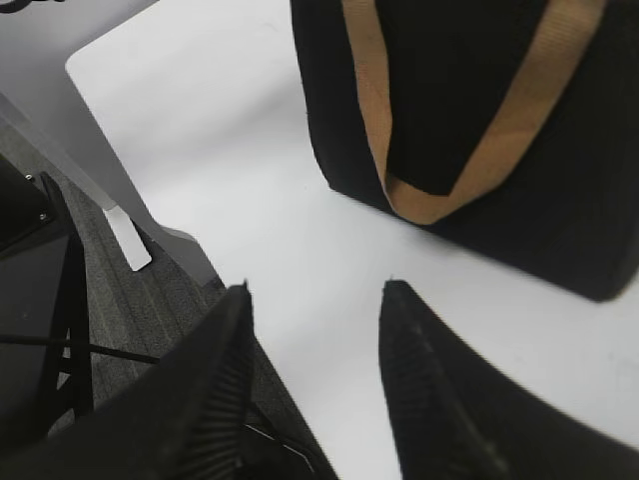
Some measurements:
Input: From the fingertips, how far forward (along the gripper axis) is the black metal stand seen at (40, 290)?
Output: about 279 millimeters
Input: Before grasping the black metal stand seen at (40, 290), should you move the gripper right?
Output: no
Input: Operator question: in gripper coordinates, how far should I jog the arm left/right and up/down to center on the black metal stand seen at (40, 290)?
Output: 239 millimeters to the left; 162 millimeters down
